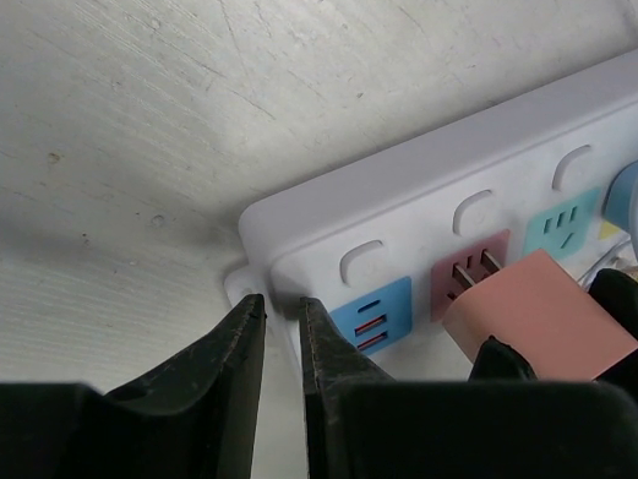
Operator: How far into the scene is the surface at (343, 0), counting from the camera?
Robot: about 0.132 meters
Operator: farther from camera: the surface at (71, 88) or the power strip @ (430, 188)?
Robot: the power strip @ (430, 188)
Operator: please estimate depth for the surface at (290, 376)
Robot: about 0.222 meters
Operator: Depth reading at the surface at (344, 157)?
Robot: about 0.163 meters
